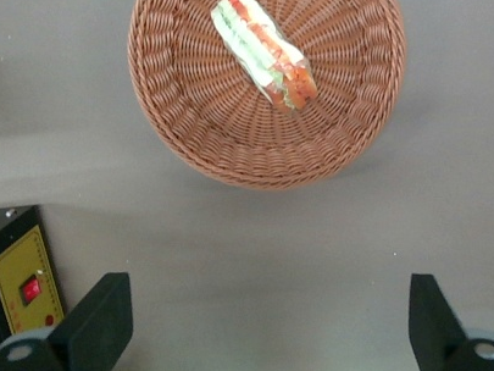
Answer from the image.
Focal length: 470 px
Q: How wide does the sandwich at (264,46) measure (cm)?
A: 4.9 cm
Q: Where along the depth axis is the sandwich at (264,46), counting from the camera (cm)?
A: 44.9 cm
